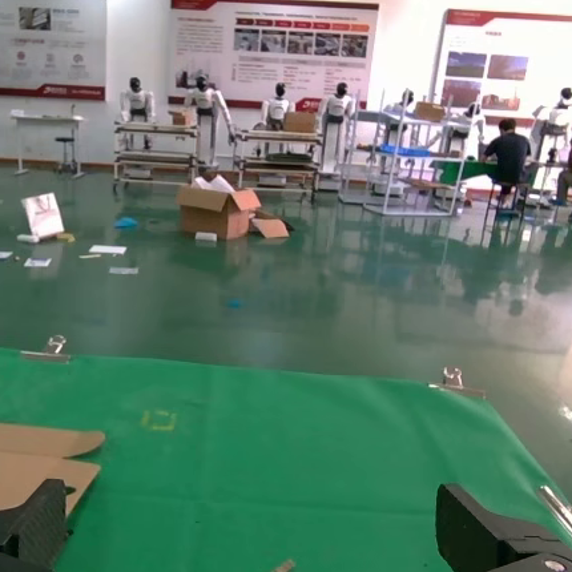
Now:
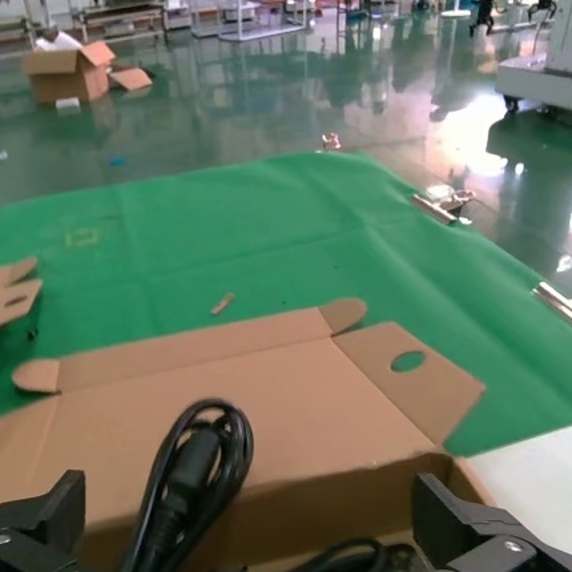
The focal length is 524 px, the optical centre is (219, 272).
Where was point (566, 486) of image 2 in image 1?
out of view
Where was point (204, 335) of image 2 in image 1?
out of view
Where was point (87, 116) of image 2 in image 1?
[220, 252]
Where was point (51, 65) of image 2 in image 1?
[201, 202]
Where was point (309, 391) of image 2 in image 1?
out of view
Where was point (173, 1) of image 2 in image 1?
[327, 167]
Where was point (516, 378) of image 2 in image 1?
out of view
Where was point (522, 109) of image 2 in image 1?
out of view
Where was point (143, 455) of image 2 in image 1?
out of view
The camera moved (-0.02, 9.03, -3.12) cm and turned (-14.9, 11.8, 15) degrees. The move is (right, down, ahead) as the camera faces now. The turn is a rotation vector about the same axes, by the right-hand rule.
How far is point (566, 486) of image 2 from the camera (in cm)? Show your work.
In image 1: out of view, so can't triangulate
Estimated depth ≈ 31.2 cm
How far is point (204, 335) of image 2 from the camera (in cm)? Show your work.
In image 1: out of view, so can't triangulate
Estimated depth ≈ 46.4 cm
